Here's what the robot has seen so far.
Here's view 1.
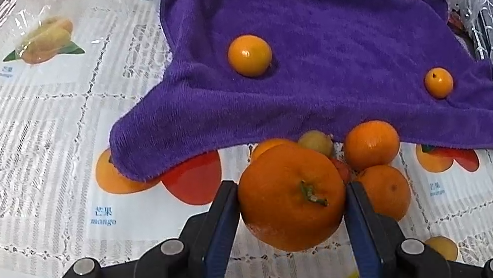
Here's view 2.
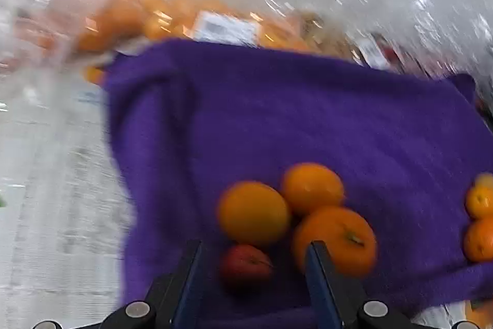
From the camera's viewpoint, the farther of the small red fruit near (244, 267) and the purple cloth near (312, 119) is the purple cloth.
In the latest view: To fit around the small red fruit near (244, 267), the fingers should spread 0.024 m.
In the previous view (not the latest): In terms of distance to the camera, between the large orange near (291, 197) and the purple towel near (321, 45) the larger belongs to the purple towel.
